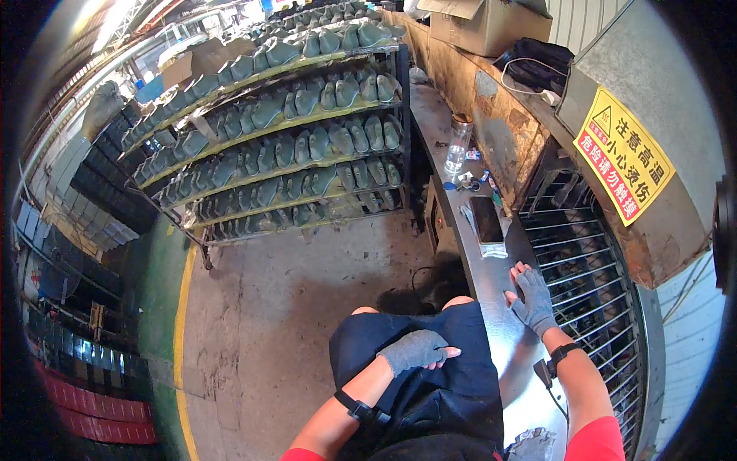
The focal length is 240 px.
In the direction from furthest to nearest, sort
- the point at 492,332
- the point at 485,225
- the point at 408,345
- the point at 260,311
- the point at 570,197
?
the point at 260,311 > the point at 485,225 > the point at 570,197 > the point at 492,332 > the point at 408,345

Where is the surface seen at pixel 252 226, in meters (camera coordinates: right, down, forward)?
(-0.811, -0.062, 1.462)

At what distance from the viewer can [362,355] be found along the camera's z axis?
0.45 metres

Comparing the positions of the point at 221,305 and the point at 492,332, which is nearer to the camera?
the point at 492,332

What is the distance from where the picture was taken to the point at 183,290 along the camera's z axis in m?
1.35

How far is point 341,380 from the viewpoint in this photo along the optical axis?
0.44 meters

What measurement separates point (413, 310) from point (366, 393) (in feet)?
2.71

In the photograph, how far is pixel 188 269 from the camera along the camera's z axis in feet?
4.68

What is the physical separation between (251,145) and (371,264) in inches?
37.15

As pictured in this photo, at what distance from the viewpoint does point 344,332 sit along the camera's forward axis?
0.52 meters

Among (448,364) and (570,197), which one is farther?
(570,197)

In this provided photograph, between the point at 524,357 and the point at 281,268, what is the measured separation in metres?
1.34

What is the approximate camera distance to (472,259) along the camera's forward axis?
0.59 metres

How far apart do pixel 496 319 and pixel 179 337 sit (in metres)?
1.89

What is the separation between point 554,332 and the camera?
37.7cm

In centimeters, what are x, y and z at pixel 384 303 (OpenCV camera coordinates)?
(6.4, 35.3, 120.9)

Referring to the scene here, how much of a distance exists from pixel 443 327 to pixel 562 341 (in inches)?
11.02

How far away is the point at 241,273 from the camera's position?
4.481ft

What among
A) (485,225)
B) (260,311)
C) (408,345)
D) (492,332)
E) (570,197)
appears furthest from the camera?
(260,311)

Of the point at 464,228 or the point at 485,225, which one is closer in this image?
the point at 464,228

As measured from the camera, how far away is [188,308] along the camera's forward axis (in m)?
1.28

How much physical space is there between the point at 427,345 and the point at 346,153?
794mm

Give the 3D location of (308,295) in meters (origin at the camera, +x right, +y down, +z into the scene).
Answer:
(-0.361, 0.340, 1.280)
